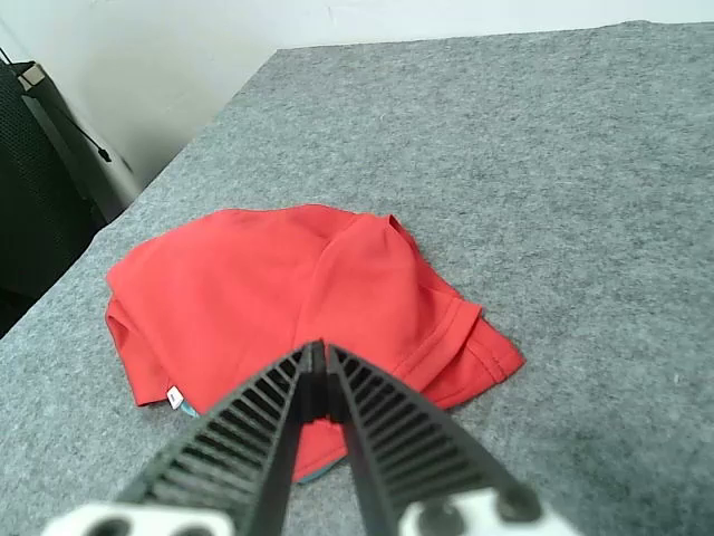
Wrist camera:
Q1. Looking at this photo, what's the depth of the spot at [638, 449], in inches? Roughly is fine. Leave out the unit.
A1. 8

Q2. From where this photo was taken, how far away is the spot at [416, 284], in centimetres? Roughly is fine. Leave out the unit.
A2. 28

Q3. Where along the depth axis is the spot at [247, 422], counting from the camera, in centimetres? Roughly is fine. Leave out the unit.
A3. 10

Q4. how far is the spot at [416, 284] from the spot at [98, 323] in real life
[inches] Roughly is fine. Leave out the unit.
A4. 10

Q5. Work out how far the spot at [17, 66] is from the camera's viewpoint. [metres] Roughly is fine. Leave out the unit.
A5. 0.88

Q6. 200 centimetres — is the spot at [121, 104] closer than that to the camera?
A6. yes

